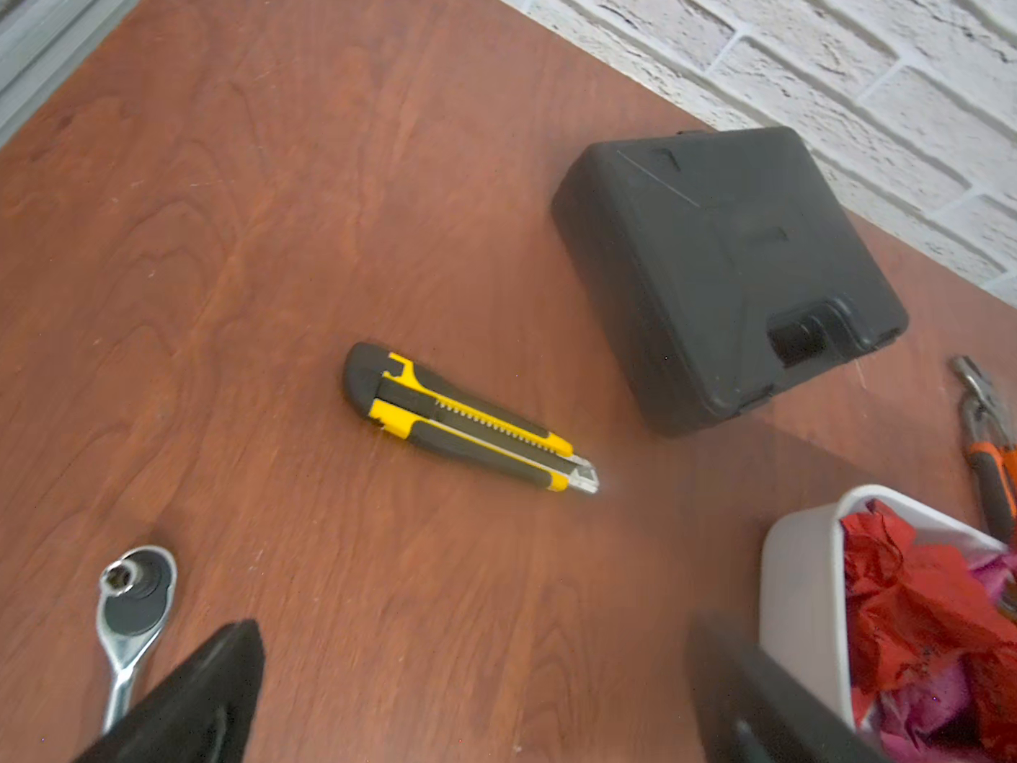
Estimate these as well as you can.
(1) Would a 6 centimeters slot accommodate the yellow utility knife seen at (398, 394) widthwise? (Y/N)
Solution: Y
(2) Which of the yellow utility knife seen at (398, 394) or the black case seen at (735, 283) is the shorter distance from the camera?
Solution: the yellow utility knife
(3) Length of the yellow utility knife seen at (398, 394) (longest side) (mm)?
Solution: about 164 millimeters
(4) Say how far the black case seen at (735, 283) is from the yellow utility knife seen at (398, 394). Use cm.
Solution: about 23.0 centimeters
